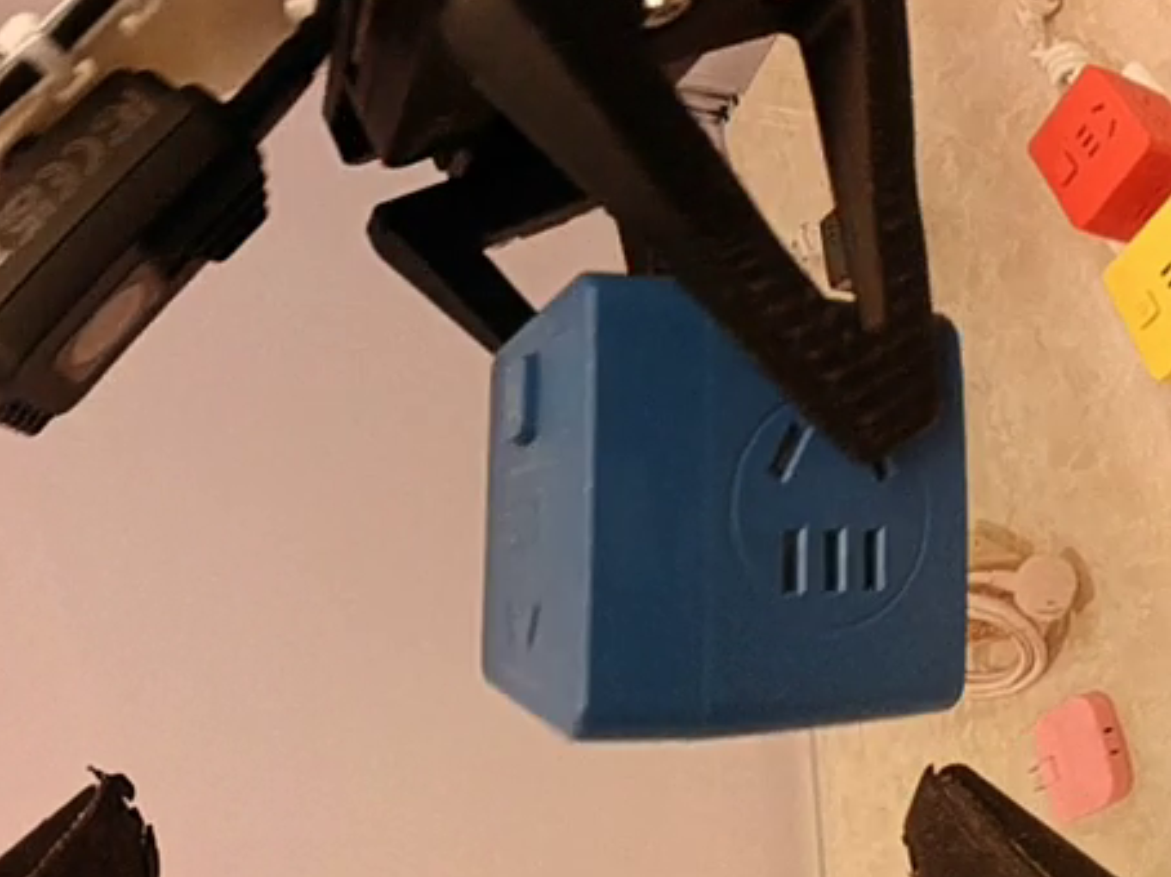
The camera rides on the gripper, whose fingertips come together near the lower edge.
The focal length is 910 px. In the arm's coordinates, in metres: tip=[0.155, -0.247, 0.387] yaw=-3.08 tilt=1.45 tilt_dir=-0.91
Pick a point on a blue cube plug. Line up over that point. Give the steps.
Blue cube plug: at (702, 576)
Where the gripper would land: right of the image
Gap right in the image ~ 0.004 m
Gap up in the image ~ 0.031 m
Image right, in the arm's axes = (cos(yaw), sin(yaw)) = (cos(-3.08), sin(-3.08)) = (-0.998, -0.062)
Image up, in the arm's axes = (-sin(yaw), cos(yaw)) = (0.062, -0.998)
Move = gap right * image right + gap up * image up = 0.004 * (-0.998, -0.062) + 0.031 * (0.062, -0.998) = (-0.002, -0.031) m
Target = tip + move = (0.155, -0.247) + (-0.002, -0.031) = (0.153, -0.278) m
Length of the move = sqrt((-0.002)**2 + (-0.031)**2) = 0.031 m
Lined up to begin with (within 0.02 m)? 0.031 >= 0.02, so no
